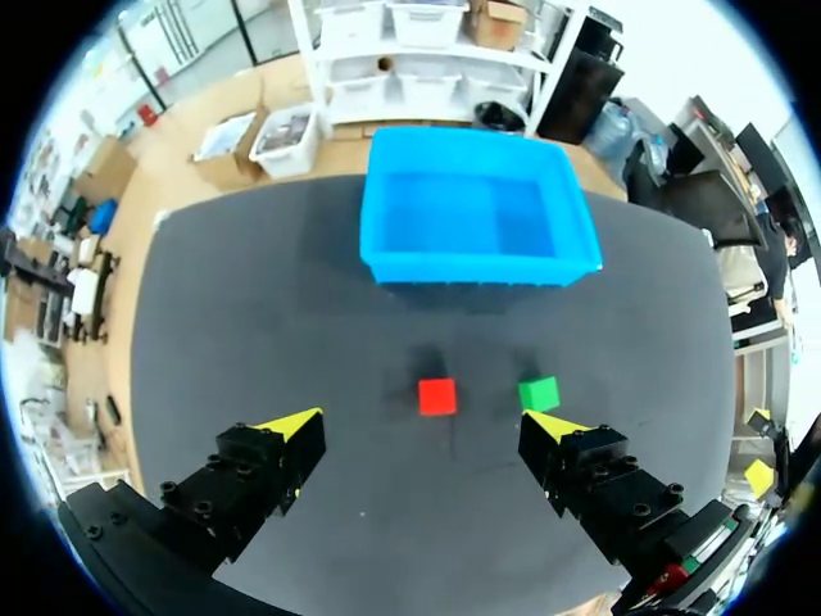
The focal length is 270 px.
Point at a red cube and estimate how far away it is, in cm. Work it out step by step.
Pixel: (436, 397)
Edge pixels: (417, 398), (455, 395)
Apparent size = √((455 − 417)² + (398 − 395)²) = 38 px
Real size ≈ 3.4 cm
Distance from the camera = focal length × real size ÷ apparent size = 270 × 3.4 ÷ 38 = 24.2 cm
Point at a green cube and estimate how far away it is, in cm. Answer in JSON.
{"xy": [539, 393], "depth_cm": 23.3}
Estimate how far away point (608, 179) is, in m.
1.26
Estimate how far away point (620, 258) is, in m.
0.31
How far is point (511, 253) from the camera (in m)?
0.29
